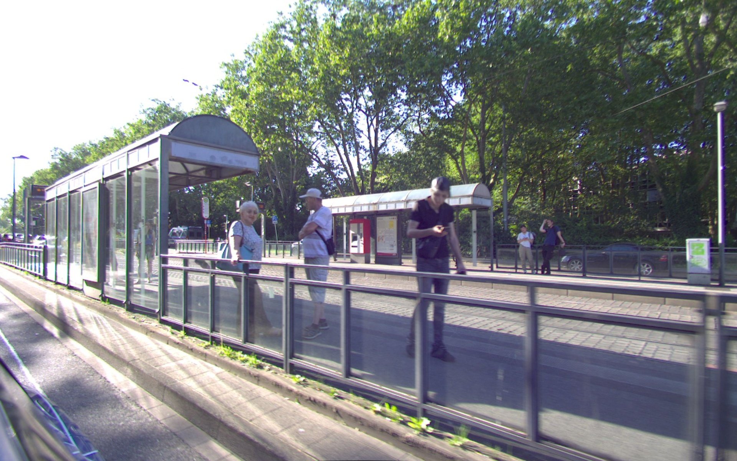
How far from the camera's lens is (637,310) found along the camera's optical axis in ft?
25.6

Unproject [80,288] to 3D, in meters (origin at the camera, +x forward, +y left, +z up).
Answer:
(8.07, 5.96, -1.22)

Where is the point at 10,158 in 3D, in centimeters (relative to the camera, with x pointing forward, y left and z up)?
(1594, 1466, 288)

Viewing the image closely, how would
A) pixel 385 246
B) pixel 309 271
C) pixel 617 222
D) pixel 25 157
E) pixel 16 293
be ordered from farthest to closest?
pixel 385 246, pixel 617 222, pixel 25 157, pixel 16 293, pixel 309 271

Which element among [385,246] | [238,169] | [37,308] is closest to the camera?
[238,169]

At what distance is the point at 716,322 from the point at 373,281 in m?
8.78

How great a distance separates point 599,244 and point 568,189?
3753 centimetres

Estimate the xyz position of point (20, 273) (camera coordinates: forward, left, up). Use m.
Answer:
(13.07, 11.68, -1.46)

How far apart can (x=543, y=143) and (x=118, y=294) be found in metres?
32.0

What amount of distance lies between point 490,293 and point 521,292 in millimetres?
915

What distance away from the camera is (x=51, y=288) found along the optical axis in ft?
30.6

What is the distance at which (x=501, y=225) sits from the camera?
26.9 m

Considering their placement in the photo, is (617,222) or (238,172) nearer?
(238,172)

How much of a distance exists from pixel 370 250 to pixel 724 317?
1236 centimetres

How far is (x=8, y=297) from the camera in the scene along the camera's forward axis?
9.46 m

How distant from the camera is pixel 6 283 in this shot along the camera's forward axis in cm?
1119

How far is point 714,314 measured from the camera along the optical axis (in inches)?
299

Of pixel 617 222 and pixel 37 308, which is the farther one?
pixel 617 222

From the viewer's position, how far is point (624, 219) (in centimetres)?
2395

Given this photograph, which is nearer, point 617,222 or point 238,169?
point 238,169

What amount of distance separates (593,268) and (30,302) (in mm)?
14606

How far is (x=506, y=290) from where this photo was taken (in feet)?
35.4

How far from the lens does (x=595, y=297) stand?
9.41 m
